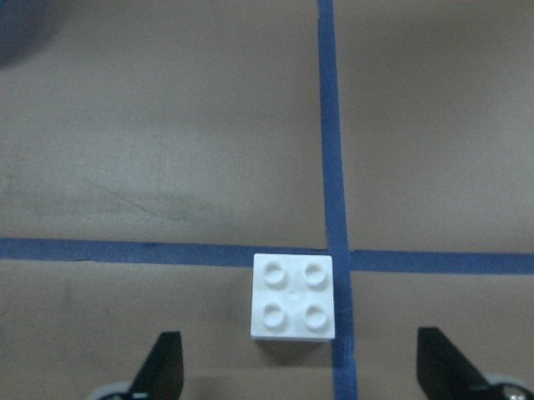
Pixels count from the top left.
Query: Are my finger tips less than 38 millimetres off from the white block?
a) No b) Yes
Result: b) Yes
